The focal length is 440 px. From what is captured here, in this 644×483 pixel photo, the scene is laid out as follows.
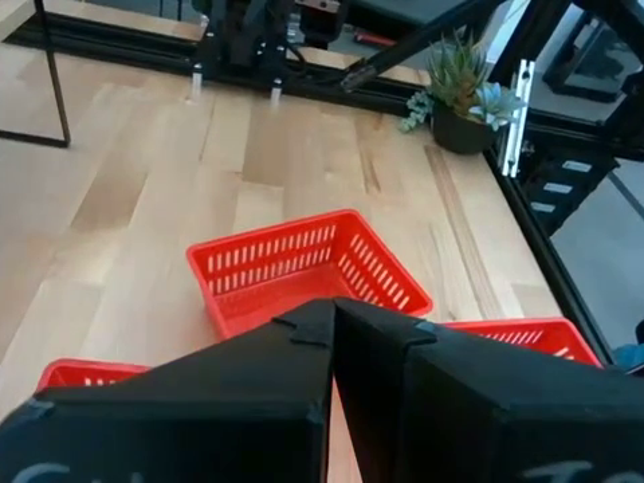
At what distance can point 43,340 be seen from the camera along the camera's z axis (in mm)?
285

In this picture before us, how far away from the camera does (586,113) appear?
9.489 ft

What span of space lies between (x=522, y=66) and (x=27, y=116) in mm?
614

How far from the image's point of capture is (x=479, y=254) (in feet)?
1.554

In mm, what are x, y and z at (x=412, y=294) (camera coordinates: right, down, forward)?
(68, 40, 335)

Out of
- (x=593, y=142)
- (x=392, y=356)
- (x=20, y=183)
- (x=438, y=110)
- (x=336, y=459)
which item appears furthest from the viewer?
(x=593, y=142)

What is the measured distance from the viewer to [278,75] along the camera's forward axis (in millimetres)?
576

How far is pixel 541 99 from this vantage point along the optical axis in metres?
2.851

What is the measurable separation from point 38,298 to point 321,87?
1.462ft

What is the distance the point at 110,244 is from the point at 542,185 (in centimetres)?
66.9

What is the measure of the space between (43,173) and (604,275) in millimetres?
2121

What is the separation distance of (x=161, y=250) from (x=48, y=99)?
0.255 m

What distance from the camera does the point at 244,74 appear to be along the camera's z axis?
571 mm

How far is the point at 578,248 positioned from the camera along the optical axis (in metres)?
2.018

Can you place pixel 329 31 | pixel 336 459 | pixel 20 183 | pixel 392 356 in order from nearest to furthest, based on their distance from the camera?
pixel 392 356
pixel 336 459
pixel 20 183
pixel 329 31

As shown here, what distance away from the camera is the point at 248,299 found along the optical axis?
0.354 m

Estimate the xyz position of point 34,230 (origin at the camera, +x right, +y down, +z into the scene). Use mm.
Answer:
(-241, -10, 343)

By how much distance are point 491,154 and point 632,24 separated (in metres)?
0.254

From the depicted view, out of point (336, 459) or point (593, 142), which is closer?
point (336, 459)

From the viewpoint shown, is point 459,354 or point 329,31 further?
point 329,31

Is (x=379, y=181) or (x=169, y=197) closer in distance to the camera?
(x=169, y=197)

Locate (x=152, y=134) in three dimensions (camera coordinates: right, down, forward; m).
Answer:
(-0.188, -0.118, 0.467)

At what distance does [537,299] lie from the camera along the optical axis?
1.480ft
